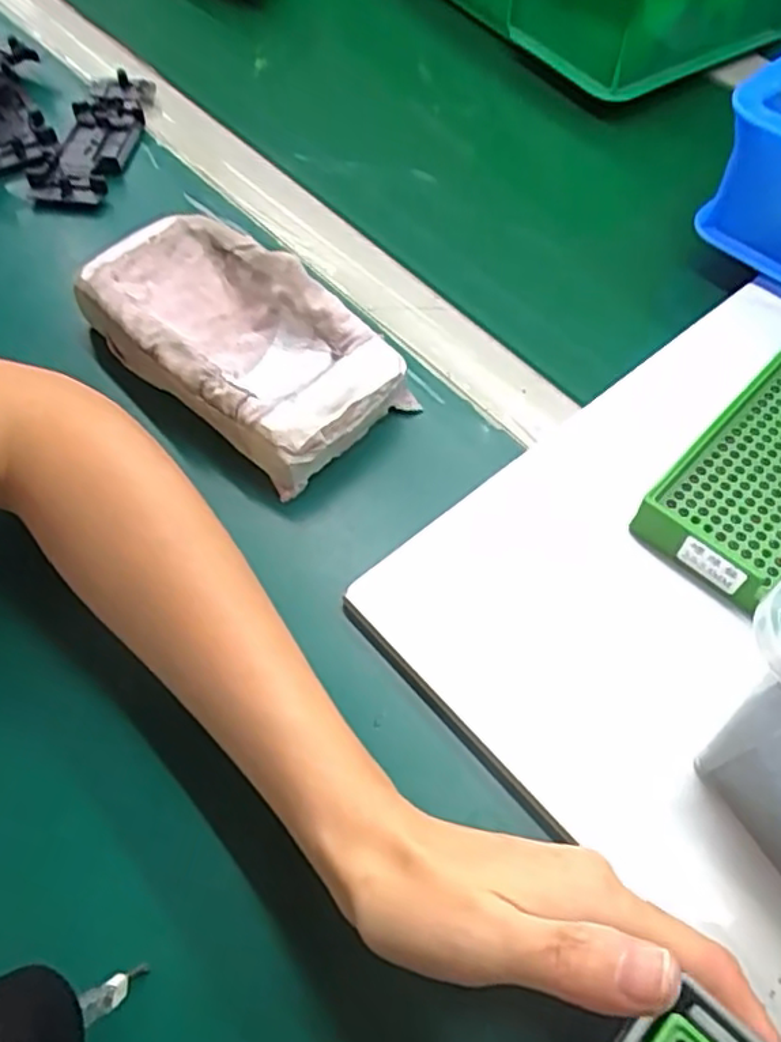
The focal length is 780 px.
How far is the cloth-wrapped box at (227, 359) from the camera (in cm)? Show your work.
Opposite edges: (126, 236), (351, 446)
True size ≈ 15.2 cm
Apparent size = √((351 - 126)² + (446 - 236)²) = 308 px
Depth = focal length × true size / apparent size = 780 × 15.2 / 308 = 38.5 cm
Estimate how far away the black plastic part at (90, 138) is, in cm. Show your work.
Opposite edges: (142, 78), (52, 207)
True size ≈ 10.1 cm
Apparent size = √((142 - 52)² + (207 - 78)²) = 157 px
Depth = focal length × true size / apparent size = 780 × 10.1 / 157 = 50.2 cm
